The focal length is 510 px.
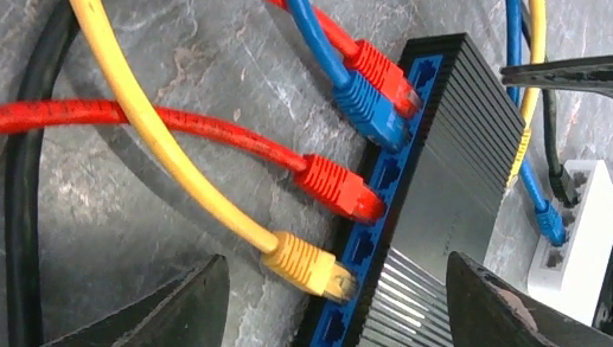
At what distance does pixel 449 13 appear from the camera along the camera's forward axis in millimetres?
235

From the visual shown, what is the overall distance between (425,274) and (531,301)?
8.3 cm

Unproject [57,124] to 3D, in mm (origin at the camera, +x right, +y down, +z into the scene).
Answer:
(-55, -11, 118)

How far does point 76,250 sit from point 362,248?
9.2cm

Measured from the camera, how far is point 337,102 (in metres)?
0.17

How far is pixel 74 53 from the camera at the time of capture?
0.412 ft

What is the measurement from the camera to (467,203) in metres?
0.20

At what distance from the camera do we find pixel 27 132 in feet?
0.38

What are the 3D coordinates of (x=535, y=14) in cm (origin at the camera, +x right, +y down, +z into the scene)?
(10.7, -7.4, 23.6)

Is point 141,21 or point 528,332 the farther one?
point 141,21

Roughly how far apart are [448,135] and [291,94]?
0.06m

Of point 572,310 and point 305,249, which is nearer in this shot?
point 305,249

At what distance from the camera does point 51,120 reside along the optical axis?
116 mm

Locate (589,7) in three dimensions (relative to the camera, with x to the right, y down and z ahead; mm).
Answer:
(204, -120, 361)

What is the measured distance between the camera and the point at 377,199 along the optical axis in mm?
177

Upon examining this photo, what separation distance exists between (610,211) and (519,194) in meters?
0.10

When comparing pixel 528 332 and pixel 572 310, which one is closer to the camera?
pixel 528 332

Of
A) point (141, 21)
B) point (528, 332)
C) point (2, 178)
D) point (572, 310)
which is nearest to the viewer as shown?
point (528, 332)

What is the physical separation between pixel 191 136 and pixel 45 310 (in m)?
0.06

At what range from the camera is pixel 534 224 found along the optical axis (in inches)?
12.16

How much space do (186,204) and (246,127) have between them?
30 millimetres

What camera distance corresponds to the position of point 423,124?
0.605 feet

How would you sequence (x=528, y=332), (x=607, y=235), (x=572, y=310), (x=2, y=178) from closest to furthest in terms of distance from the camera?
(x=528, y=332)
(x=2, y=178)
(x=572, y=310)
(x=607, y=235)
